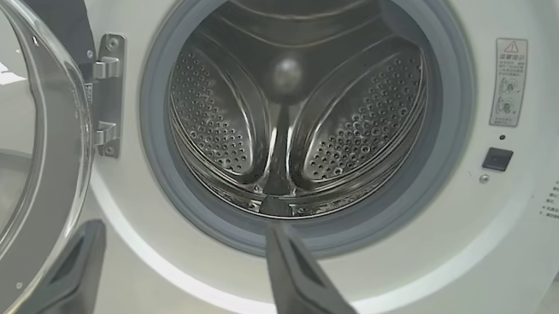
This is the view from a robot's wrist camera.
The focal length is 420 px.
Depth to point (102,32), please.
about 15.4 inches
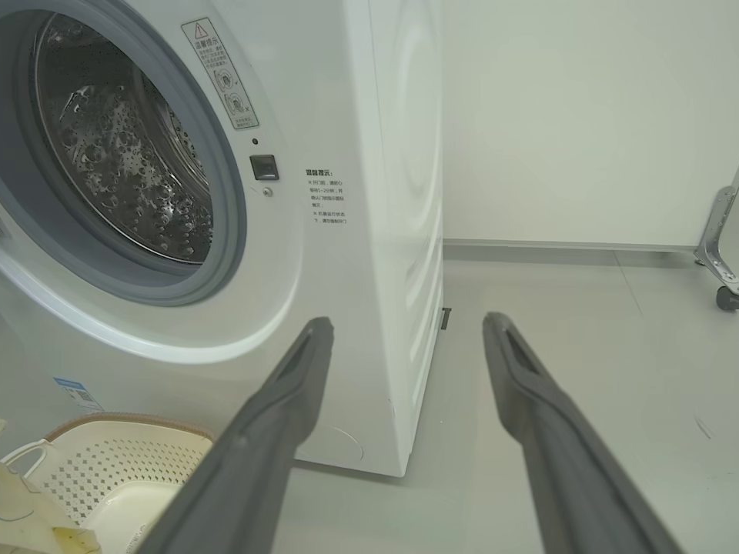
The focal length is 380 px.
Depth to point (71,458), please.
about 21.4 inches
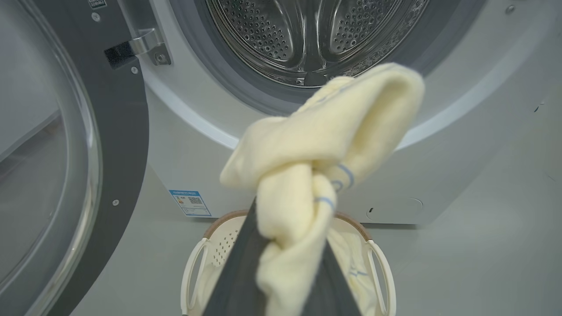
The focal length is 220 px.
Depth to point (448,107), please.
about 10.7 inches
